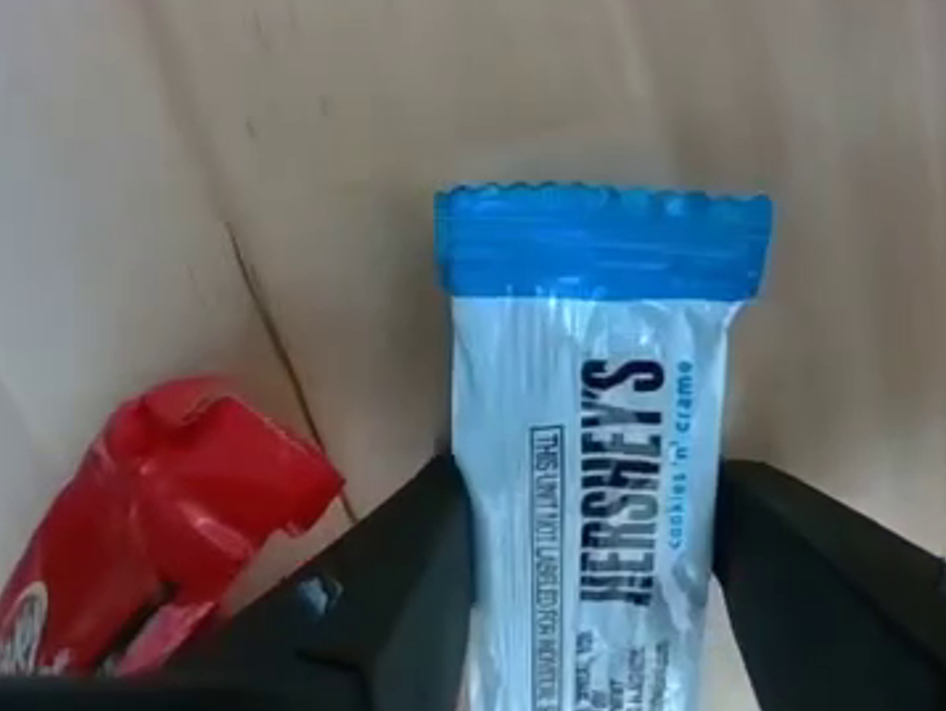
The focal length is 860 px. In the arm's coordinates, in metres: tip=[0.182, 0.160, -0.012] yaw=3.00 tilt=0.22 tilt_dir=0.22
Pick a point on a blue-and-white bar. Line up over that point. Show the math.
Blue-and-white bar: at (593, 532)
Where the gripper would land: (616, 500)
Gap right in the image ≈ -0.001 m
Gap up in the image ≈ 0.005 m, ignoring height (the point only appears below the landing spot because of the viewpoint)
Image right, in the arm's axes = (cos(yaw), sin(yaw)) = (cos(3.00), sin(3.00)) = (-0.990, 0.141)
Image up, in the arm's axes = (-sin(yaw), cos(yaw)) = (-0.141, -0.990)
Move = gap right · image right + gap up · image up = -0.001 · (-0.990, 0.141) + 0.005 · (-0.141, -0.990) = (0.000, -0.005) m
Target = tip + move = (0.182, 0.160) + (0.000, -0.005) = (0.182, 0.155) m
Distance to move = √(0.000² + (-0.005)²) = 0.005 m
Lined up before moving (within 0.02 m)? 0.005 < 0.02, so yes
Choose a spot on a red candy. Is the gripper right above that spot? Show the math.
Red candy: at (146, 548)
Where the gripper would land: (616, 500)
Gap right in the image ≈ -0.046 m
Gap up in the image ≈ 0.006 m, ignoring height (the point only appears below the landing spot because of the viewpoint)
Image right, in the arm's axes = (cos(yaw), sin(yaw)) = (cos(3.00), sin(3.00)) = (-0.990, 0.141)
Image up, in the arm's axes = (-sin(yaw), cos(yaw)) = (-0.141, -0.990)
Move = gap right · image right + gap up · image up = -0.046 · (-0.990, 0.141) + 0.006 · (-0.141, -0.990) = (0.045, -0.012) m
Target = tip + move = (0.182, 0.160) + (0.045, -0.012) = (0.227, 0.148) m
Distance to move = √(0.045² + (-0.012)²) = 0.047 m
Lined up (within 0.02 m)? 0.047 ≥ 0.02, so no
